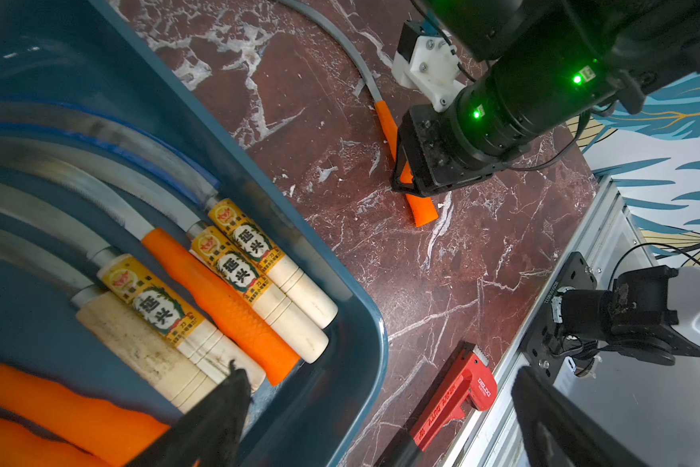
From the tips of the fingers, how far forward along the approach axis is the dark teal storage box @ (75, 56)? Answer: about 6.4 inches
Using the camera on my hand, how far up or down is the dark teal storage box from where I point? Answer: 4.1 inches up
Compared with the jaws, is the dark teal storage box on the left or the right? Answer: left
